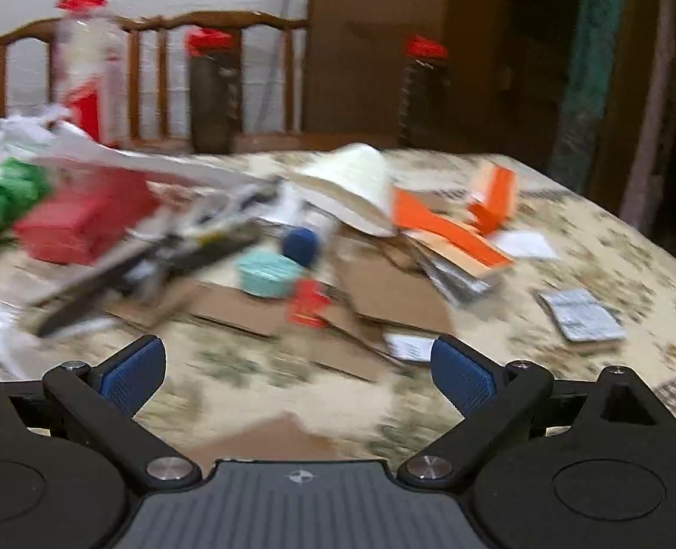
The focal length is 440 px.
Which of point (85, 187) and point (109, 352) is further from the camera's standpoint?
point (85, 187)

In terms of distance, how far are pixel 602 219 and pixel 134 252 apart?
513mm

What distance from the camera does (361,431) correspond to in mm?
213

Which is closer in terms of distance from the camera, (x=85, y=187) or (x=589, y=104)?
(x=85, y=187)

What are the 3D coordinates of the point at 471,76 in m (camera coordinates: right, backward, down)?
(0.284, -0.823, -0.401)

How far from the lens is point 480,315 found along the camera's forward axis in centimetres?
30.2

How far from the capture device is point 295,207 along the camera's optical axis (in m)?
0.38

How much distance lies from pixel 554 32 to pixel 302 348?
1.05 meters

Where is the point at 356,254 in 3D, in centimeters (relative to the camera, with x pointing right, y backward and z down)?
(1.5, -35.4, -1.6)

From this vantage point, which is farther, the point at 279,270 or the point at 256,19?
the point at 256,19

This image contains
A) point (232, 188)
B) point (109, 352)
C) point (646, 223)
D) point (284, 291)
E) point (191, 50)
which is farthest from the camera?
point (646, 223)

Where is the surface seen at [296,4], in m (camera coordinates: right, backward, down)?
(-0.134, -1.363, -0.955)

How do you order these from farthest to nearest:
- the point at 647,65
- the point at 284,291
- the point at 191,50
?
the point at 647,65, the point at 191,50, the point at 284,291

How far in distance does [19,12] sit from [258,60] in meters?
0.87

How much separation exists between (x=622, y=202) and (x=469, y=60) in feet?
2.83

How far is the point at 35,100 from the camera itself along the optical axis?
114.9 centimetres

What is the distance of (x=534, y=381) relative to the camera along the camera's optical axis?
0.09 metres

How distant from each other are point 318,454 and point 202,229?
0.20m

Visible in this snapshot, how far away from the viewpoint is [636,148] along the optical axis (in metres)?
1.17

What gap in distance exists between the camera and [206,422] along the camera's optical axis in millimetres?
207

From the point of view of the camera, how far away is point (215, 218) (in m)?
0.34

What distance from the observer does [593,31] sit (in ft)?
3.06

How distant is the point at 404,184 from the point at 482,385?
16.96 inches
